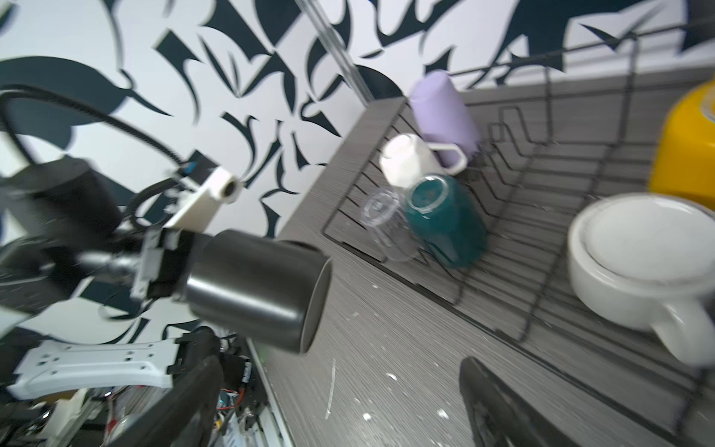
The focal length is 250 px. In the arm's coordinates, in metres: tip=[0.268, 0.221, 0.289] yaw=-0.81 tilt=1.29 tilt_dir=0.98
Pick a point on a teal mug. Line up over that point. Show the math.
Teal mug: pixel (445, 222)
Going straight down, the gripper lands at: (506, 439)
Gap right in the image ≈ 0.032 m (as if seen from straight overhead; perspective puts the point's pixel left of the landing spot)
Gap up in the image ≈ 0.166 m
Image right, in the arm's axes = (cos(yaw), sin(yaw)) = (cos(-0.81), sin(-0.81)) = (0.689, -0.724)
Image up, in the arm's axes = (-sin(yaw), cos(yaw)) = (0.724, 0.689)
Move = gap right × image right + gap up × image up = 0.032 × (0.689, -0.724) + 0.166 × (0.724, 0.689) = (0.142, 0.091) m
Goal = tip + move = (0.268, 0.221) + (0.142, 0.091) = (0.410, 0.312) m
Length of the move = √(0.142² + 0.091²) = 0.169 m
Lined up before moving (within 0.02 m)? 0.169 ≥ 0.02, so no
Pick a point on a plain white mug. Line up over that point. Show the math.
Plain white mug: pixel (408, 160)
Going straight down, the gripper lands at: (506, 439)
Gap right in the image ≈ 0.014 m (as if seen from straight overhead; perspective puts the point's pixel left of the landing spot)
Gap up in the image ≈ 0.275 m
Image right, in the arm's axes = (cos(yaw), sin(yaw)) = (cos(-0.81), sin(-0.81)) = (0.689, -0.724)
Image up, in the arm's axes = (-sin(yaw), cos(yaw)) = (0.724, 0.689)
Move = gap right × image right + gap up × image up = 0.014 × (0.689, -0.724) + 0.275 × (0.724, 0.689) = (0.209, 0.179) m
Goal = tip + move = (0.268, 0.221) + (0.209, 0.179) = (0.477, 0.400) m
Length of the move = √(0.209² + 0.179²) = 0.275 m
Lined up before moving (within 0.02 m)? 0.275 ≥ 0.02, so no
